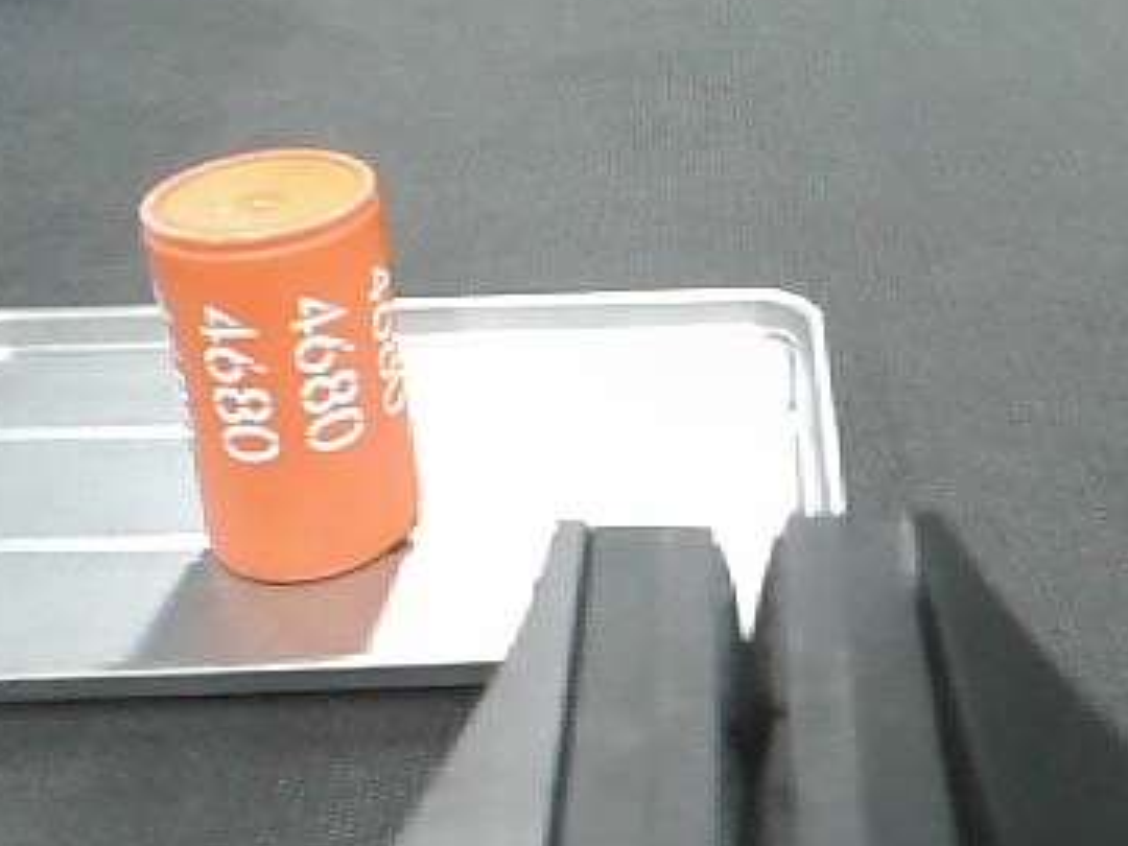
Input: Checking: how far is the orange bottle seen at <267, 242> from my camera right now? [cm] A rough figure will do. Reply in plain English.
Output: The estimated depth of the orange bottle seen at <267, 242> from the camera is 30 centimeters.
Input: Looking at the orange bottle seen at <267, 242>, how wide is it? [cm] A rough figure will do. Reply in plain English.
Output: The orange bottle seen at <267, 242> has a width of 4 centimeters.
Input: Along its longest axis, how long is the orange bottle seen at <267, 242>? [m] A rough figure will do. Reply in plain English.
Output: Taking its longest dimension, the orange bottle seen at <267, 242> measures about 0.09 meters.
